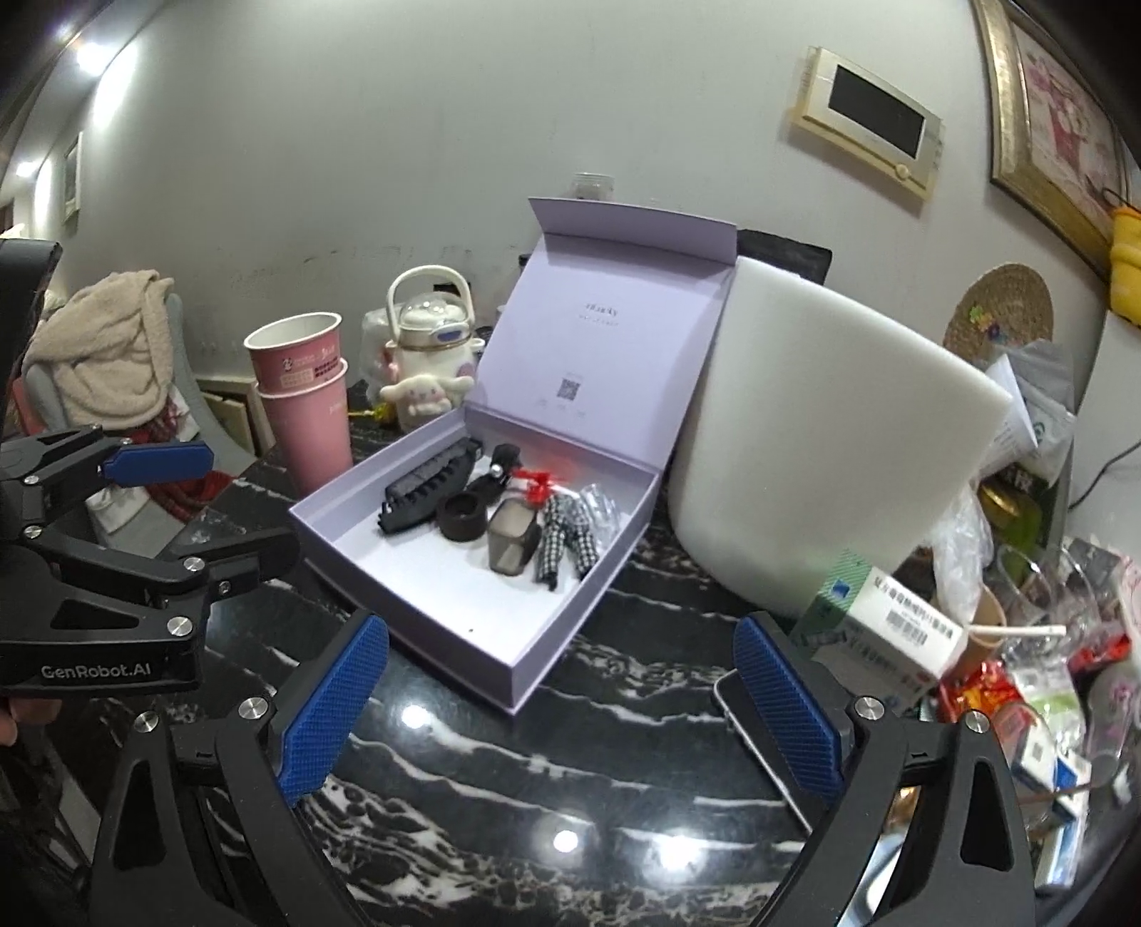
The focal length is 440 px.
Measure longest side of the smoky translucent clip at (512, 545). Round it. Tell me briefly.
Around 0.06 m long.
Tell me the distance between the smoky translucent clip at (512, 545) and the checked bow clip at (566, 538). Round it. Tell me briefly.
Around 0.06 m, point to point.
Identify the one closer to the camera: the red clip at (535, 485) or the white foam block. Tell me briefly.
Closer: the white foam block
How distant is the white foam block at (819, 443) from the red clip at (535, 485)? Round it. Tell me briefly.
It's about 0.25 m.
